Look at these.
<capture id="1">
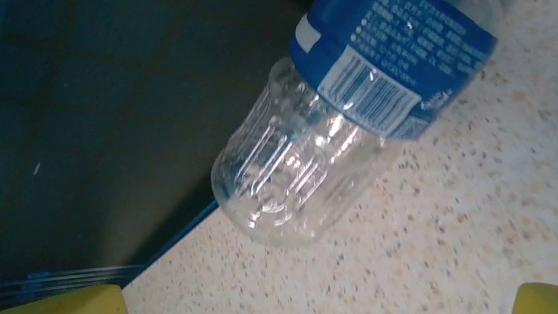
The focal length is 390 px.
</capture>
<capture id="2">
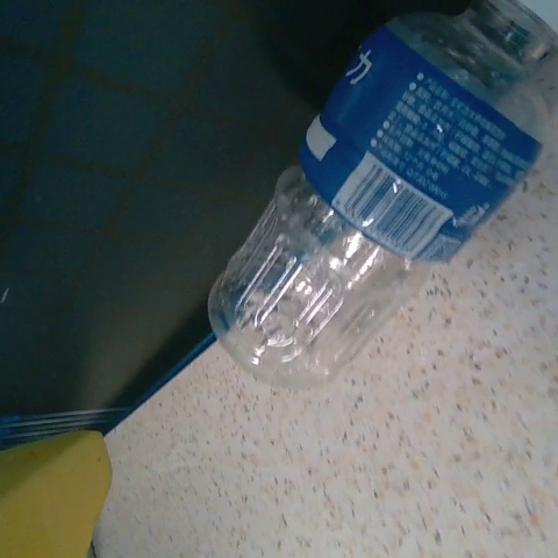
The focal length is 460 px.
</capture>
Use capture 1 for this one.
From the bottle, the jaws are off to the left as seen in the photo.
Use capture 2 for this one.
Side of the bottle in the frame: right.
